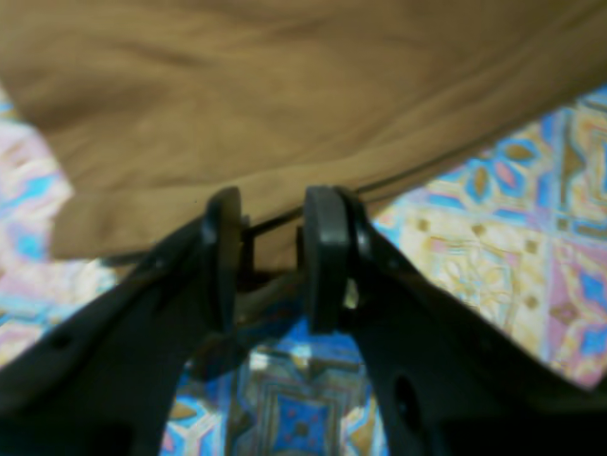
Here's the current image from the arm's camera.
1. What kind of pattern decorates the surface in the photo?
It has an ornate, tile-like pattern with floral and geometric shapes.
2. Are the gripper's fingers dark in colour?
Yes, they are.
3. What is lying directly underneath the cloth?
The cloth is lying on a colourful patterned surface.
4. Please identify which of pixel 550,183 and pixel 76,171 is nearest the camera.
It's pixel 76,171.
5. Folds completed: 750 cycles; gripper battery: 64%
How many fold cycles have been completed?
750 fold cycles have been completed.
